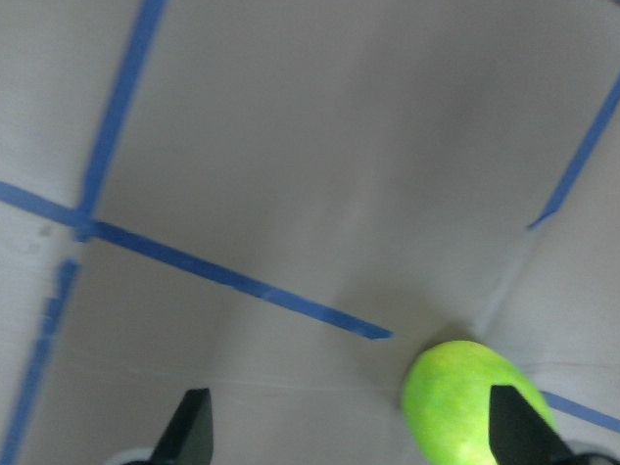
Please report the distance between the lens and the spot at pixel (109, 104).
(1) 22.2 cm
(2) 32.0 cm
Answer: 1
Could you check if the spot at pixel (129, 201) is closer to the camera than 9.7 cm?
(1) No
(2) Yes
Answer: 1
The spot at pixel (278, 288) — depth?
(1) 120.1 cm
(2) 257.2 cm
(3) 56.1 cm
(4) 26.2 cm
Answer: 4
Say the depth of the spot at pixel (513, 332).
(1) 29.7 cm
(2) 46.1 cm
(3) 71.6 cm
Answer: 1
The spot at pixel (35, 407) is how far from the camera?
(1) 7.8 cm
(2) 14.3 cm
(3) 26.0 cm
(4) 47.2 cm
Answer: 3
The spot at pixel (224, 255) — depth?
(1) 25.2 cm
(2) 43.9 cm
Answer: 1
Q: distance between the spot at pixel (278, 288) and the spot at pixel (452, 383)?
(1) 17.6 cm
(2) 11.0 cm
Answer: 2
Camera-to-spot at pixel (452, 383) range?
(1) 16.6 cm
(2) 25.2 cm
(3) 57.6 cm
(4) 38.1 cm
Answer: 2
